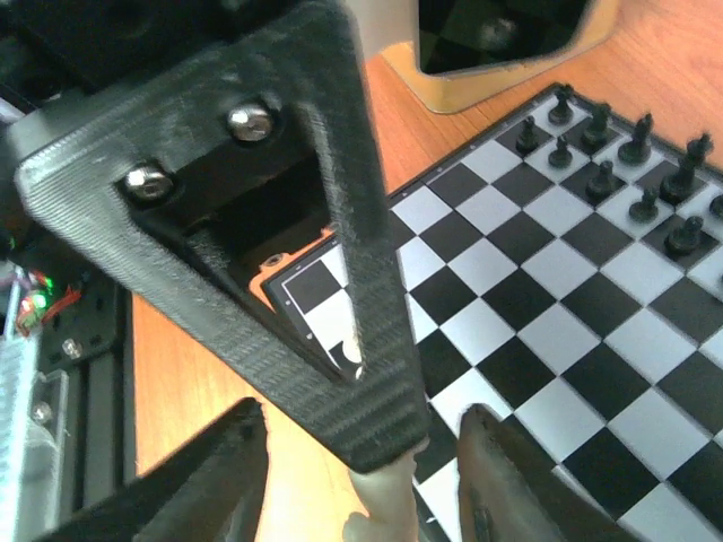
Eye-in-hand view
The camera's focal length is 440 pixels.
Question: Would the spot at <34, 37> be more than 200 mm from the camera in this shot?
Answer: No.

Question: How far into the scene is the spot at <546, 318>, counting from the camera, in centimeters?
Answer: It's 25.4 cm away.

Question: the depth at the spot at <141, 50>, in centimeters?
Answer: Close to 7.7 cm.

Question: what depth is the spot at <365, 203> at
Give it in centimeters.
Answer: Around 7.7 cm.

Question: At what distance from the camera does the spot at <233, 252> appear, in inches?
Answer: I'd say 4.6 in.

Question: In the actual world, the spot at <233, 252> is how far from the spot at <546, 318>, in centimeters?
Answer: Approximately 19.9 cm.

